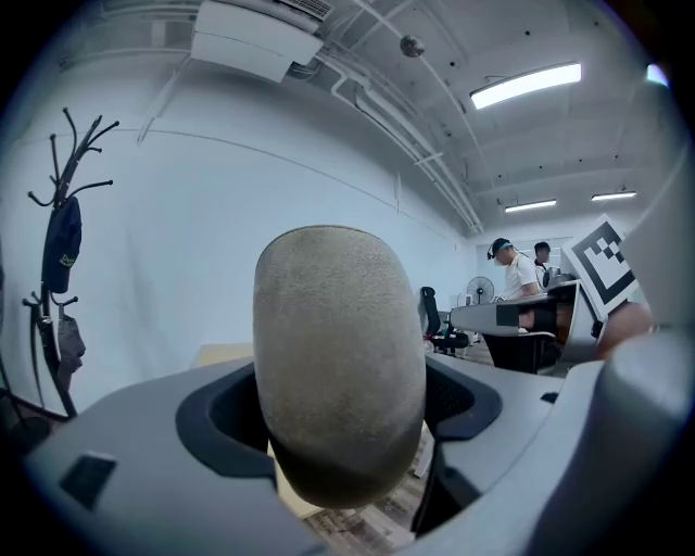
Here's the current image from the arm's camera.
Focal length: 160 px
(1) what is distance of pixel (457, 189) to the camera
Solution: The distance between the lens and pixel (457, 189) is 104.9 inches.
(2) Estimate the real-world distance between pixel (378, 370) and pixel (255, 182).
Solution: Taking depth into account, pixel (378, 370) and pixel (255, 182) are 56.9 inches apart.
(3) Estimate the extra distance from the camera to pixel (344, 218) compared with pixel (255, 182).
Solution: Pixel (344, 218) is farther from the camera than pixel (255, 182) by 21.8 inches.
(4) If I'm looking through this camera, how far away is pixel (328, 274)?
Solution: From the viewpoint of this photo, pixel (328, 274) is 3.0 inches away.
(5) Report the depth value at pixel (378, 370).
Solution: The camera is separated from pixel (378, 370) by 2.6 inches.
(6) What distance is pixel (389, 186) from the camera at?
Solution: Relative to the camera, pixel (389, 186) sits at a depth of 84.2 inches.
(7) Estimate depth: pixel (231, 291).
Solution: Along the camera's viewing axis, pixel (231, 291) is 38.6 inches out.
